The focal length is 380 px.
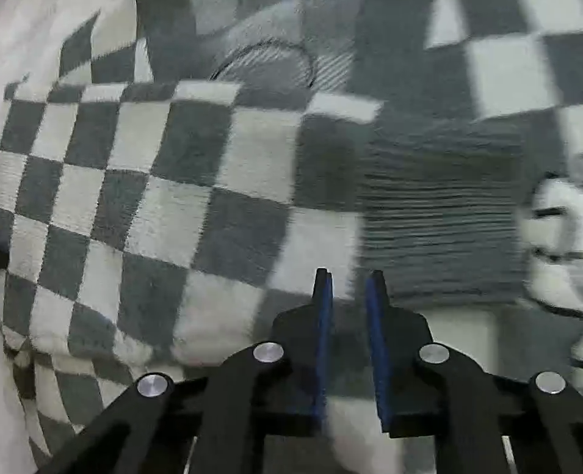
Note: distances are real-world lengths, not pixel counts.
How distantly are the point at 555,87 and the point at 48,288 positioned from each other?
0.368 meters

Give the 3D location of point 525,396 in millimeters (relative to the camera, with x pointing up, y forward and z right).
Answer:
(-37, 66, 49)

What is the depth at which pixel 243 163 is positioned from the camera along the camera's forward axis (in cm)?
20.6

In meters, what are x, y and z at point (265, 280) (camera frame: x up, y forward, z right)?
(-0.022, 0.193, -0.013)

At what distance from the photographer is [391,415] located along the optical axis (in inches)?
2.75

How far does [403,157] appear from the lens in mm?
177

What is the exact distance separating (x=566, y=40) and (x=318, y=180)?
0.170 m

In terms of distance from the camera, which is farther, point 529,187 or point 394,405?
point 529,187

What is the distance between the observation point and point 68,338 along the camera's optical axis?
0.239 m

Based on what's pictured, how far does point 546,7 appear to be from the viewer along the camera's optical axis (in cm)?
15.6

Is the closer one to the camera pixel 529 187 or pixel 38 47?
pixel 529 187

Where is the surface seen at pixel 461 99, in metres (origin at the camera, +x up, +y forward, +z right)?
(0.072, 0.175, 0.089)

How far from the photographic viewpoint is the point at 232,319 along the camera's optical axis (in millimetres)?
194

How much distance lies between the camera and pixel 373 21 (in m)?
0.196

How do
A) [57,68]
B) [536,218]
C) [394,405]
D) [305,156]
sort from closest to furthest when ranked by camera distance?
[394,405], [536,218], [305,156], [57,68]

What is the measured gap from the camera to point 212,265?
0.665ft

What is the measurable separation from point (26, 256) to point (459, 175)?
12.81 inches

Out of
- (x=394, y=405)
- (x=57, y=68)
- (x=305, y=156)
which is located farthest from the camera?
(x=57, y=68)

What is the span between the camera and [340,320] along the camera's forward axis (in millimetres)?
180

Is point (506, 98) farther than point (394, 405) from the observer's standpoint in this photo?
Yes

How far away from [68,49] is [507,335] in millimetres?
401

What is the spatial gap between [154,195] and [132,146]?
4.3 centimetres

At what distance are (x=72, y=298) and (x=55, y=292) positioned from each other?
0.074 ft
